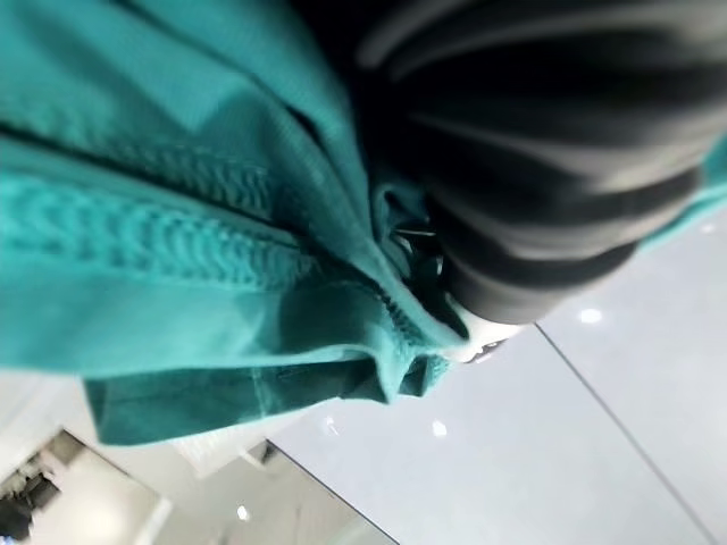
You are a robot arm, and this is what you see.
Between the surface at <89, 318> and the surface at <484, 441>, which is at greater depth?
the surface at <484, 441>

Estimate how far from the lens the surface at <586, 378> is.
about 58.0 cm

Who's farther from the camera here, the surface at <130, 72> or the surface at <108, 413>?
the surface at <108, 413>

